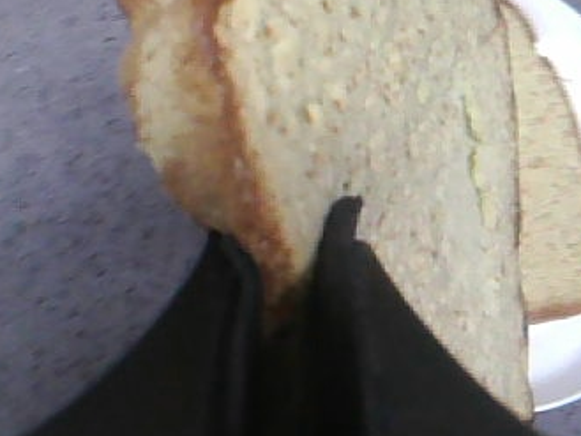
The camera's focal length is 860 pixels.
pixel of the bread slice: [322, 55]
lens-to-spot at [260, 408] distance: 0.114 meters
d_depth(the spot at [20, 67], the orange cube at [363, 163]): no orange cube visible
